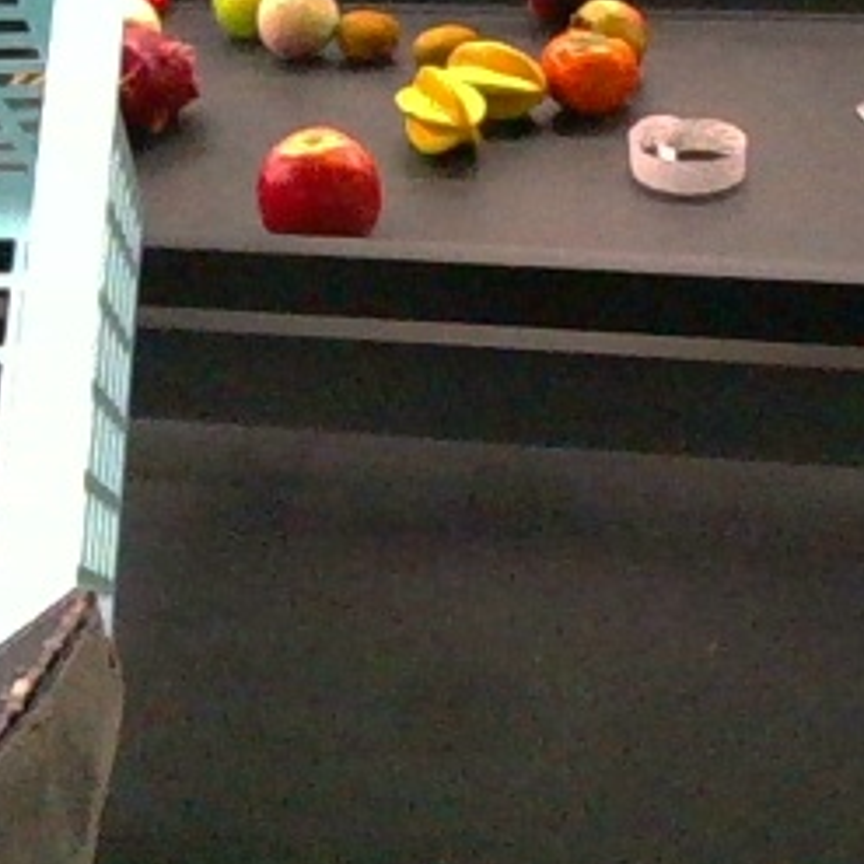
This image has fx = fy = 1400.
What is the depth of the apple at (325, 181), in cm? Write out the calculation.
Actual size ≈ 9.2 cm
Endpoints: (257, 181), (379, 181)
Size in the image = 379 - 257 = 122 px
Distance = focal length · actual size / size in the image = 1400 · 9.2 / 122 = 105.6 cm
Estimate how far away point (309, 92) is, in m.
1.337
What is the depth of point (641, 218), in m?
1.101
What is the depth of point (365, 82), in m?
1.360
